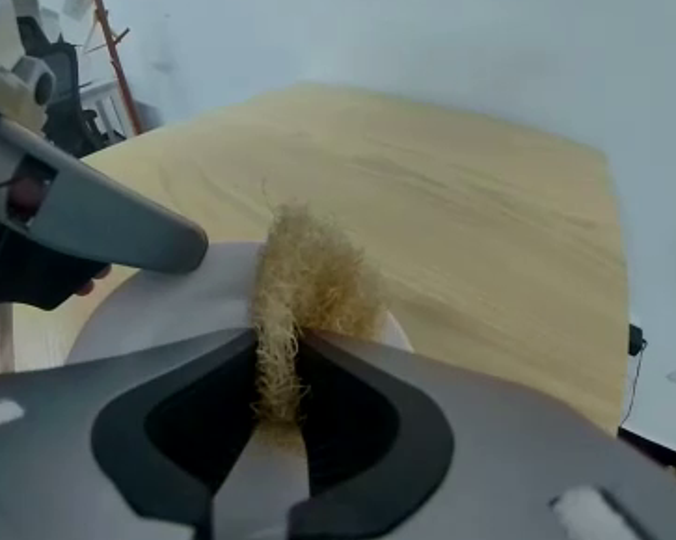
Measured from the camera, the spot at (69, 203) is 68 mm away.
The camera's distance to the spot at (421, 86) comes out to 411 mm.
The estimated depth of the spot at (319, 347) from the camera is 98 mm.
A string stretched from the spot at (486, 0) to the spot at (241, 161) would measure 410 mm.
